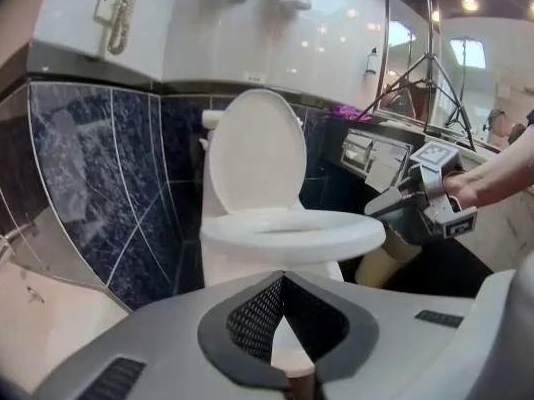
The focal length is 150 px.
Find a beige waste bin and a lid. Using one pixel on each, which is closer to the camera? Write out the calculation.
Beige waste bin: at (383, 261), depth ≈ 58.7 cm
Lid: at (257, 149), depth ≈ 51.7 cm
Compare the depths: 51.7 < 58.7
Answer: lid
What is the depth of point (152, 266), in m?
0.42
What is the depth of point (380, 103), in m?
0.78
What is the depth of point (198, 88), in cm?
51.3
